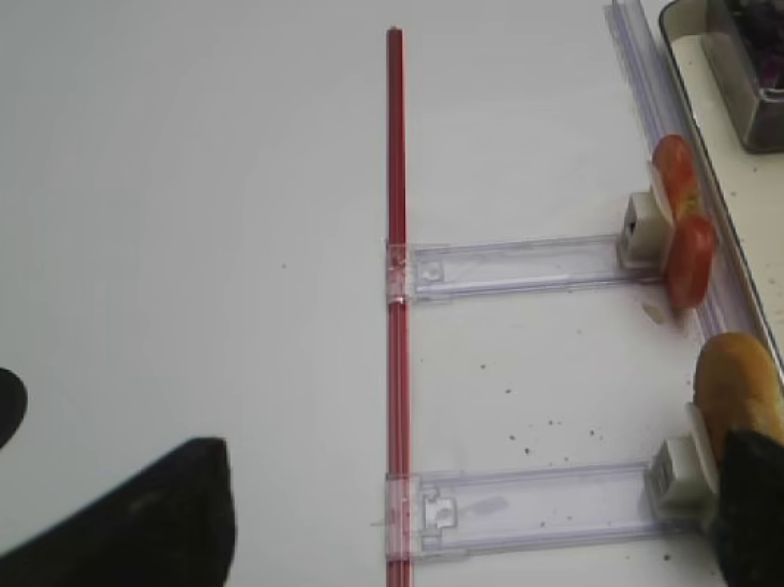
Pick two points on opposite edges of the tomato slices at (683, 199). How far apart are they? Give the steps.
Actual span ≈ 9.0 cm
Endpoints: (677, 137), (695, 305)
Apparent span = √((695 - 677)² + (305 - 137)²) = 169 px
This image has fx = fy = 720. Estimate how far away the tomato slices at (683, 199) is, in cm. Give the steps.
Depth = focal length × actual span / apparent span = 720 × 9.0 / 169 = 38.3 cm
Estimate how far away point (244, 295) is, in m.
0.405
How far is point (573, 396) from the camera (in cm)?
36.1
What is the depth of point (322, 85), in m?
0.501
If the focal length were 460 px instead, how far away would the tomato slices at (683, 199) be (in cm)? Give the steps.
Depth = focal length × actual span / apparent span = 460 × 9.0 / 169 = 24.5 cm
